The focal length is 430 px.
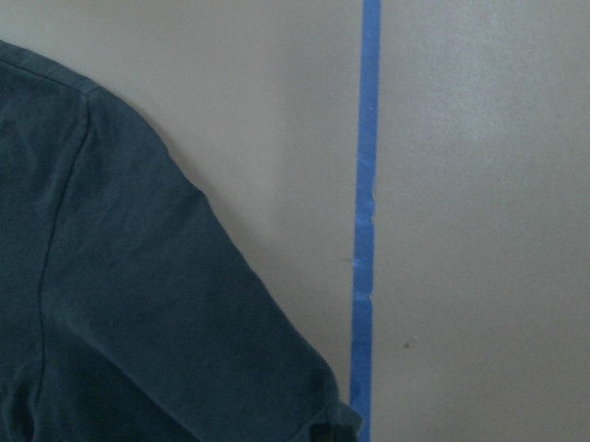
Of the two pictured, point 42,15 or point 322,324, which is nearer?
point 322,324

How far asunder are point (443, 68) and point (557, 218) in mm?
93

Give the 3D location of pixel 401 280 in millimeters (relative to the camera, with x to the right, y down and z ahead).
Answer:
(51, 30, 207)

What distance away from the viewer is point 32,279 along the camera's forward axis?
0.810 feet

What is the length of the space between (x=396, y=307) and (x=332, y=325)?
33 millimetres

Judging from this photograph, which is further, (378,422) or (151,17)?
(151,17)

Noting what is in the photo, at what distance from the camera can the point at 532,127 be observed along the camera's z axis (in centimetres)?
20.6

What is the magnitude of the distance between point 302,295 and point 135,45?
19.7 centimetres

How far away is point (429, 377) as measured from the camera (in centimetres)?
19.6

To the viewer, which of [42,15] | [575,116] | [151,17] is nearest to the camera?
[575,116]

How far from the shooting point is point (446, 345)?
197 mm

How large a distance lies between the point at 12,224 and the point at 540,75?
0.311m

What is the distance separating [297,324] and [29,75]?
0.252 m

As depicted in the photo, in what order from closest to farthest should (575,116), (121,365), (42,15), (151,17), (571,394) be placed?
(571,394), (575,116), (121,365), (151,17), (42,15)

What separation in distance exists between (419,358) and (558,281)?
0.071 meters

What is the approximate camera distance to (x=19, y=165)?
0.279 m

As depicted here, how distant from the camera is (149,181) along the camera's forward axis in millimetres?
249

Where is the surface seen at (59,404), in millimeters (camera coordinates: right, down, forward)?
(-125, 98, 224)

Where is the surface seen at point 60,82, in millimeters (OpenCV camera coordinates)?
(-158, -92, 285)

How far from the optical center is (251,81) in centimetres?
25.1

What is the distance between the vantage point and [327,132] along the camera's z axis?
0.232 metres

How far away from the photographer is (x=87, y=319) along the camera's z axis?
231mm

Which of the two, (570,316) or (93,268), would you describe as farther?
(93,268)
